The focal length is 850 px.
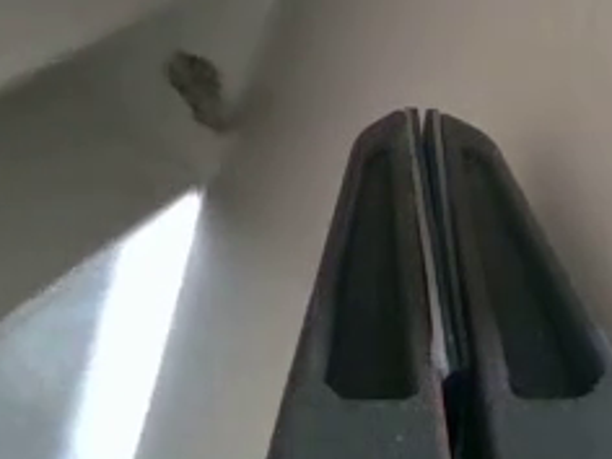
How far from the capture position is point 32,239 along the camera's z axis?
0.63 meters

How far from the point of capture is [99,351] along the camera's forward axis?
0.71 metres

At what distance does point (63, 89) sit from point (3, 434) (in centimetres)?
27.1

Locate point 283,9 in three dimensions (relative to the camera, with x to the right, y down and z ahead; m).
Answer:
(-0.012, -0.129, 0.491)

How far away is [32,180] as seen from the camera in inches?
25.45

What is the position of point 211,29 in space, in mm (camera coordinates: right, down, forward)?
(-62, -133, 560)

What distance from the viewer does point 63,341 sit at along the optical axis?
706 millimetres

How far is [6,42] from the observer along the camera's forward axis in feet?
1.19

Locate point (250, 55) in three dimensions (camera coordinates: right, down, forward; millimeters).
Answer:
(-35, -113, 545)

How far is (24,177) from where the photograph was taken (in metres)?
0.65

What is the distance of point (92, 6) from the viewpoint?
38.6 cm

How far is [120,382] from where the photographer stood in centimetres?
71.3

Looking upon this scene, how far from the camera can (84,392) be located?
2.280ft
